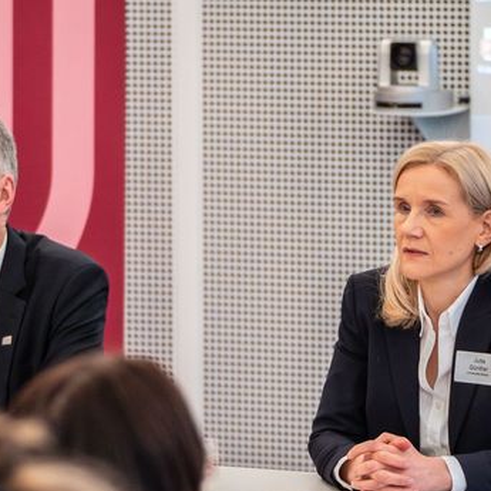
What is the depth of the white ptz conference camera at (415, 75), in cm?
964.8
